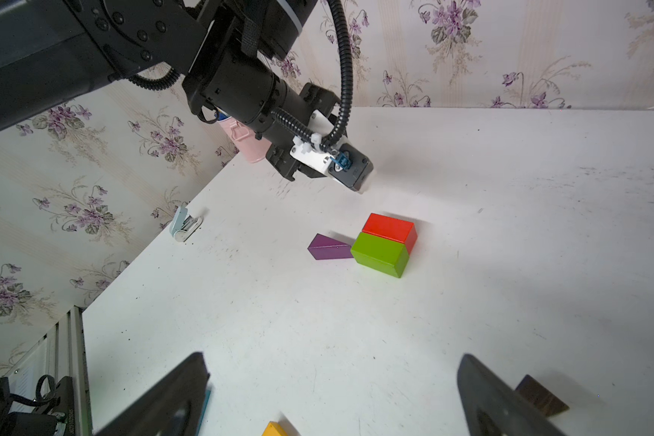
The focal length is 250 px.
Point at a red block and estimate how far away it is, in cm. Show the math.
Location: (394, 229)
Endpoints: (368, 218), (415, 240)
Size in the image = √((415 - 368)² + (240 - 218)²) = 52 px
Physical size ≈ 6.2 cm
Depth = focal length × physical size / size in the image = 250 × 6.2 / 52 = 29.8 cm
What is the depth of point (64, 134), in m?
0.521
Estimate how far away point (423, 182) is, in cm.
37.1
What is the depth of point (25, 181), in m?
0.502
